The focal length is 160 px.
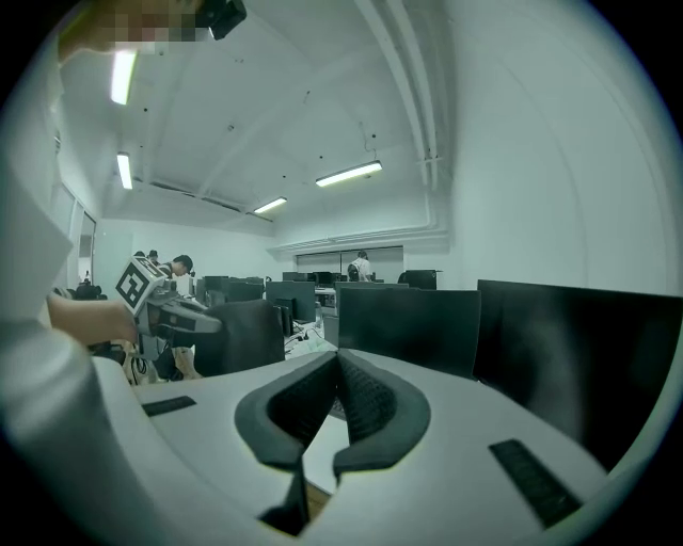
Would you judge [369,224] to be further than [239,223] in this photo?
No

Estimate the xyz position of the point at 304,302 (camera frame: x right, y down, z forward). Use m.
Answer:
(-0.284, 0.251, 1.218)

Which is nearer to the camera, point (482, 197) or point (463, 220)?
point (482, 197)

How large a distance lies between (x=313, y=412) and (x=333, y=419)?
0.459m

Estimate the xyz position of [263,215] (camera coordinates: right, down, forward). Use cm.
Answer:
(-241.6, -166.8, 457.1)

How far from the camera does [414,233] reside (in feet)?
9.637

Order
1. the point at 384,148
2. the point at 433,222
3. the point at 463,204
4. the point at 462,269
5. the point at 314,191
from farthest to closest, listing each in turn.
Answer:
the point at 314,191, the point at 433,222, the point at 384,148, the point at 462,269, the point at 463,204

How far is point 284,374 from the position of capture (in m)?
0.070

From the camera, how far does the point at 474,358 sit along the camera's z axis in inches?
15.79

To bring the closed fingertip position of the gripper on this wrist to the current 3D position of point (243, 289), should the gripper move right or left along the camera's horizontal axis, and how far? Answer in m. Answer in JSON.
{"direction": "left", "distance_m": 0.726}

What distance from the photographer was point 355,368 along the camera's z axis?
83 mm

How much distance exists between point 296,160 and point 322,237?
1797 mm

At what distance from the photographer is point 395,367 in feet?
0.256

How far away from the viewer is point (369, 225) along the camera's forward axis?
3261mm

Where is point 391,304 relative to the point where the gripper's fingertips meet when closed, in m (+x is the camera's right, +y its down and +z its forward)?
(0.187, 0.073, 0.459)

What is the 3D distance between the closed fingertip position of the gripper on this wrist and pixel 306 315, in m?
1.162

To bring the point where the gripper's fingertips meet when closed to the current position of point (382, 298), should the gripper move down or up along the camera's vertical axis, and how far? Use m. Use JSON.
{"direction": "down", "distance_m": 0.051}

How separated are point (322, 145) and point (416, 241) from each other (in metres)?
2.492

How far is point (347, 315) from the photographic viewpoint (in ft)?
2.151

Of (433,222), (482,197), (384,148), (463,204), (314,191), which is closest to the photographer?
(482,197)

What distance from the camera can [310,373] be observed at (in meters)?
0.076

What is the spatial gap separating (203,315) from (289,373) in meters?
0.234

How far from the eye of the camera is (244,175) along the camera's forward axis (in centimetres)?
283.3

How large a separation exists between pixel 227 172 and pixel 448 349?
4136 millimetres

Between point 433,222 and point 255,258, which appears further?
point 255,258

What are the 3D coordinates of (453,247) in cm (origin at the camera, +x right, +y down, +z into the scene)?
(207.9, -41.0, 265.4)

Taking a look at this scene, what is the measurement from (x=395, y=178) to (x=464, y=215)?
71.85 inches
